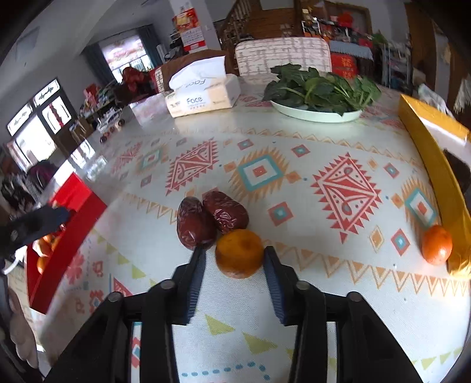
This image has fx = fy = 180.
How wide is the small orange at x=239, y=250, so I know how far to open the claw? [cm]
3.0 cm.
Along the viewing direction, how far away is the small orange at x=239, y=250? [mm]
105 mm.
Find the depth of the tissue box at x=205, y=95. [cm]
29.2 cm.
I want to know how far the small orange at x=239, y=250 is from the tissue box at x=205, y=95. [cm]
30.2 cm.
